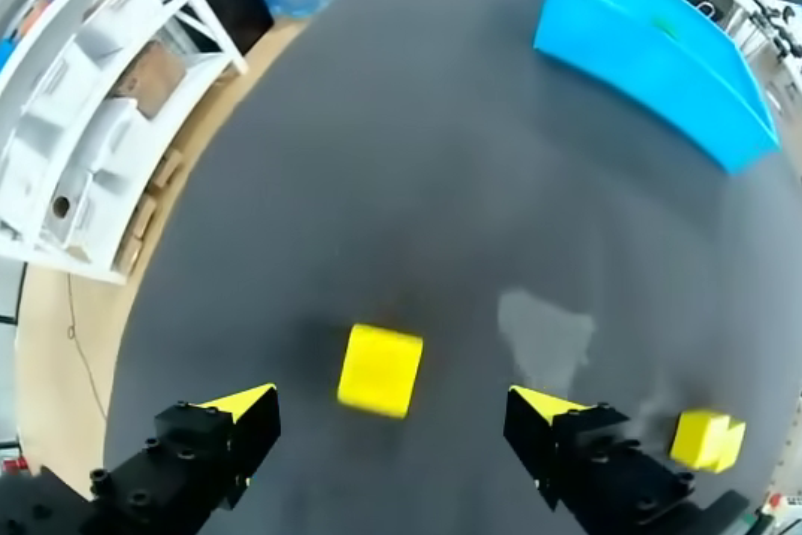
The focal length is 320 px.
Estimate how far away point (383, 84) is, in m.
0.19
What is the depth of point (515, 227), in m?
0.16
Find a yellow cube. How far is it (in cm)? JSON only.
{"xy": [381, 362], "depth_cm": 12.3}
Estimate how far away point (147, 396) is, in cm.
16.4
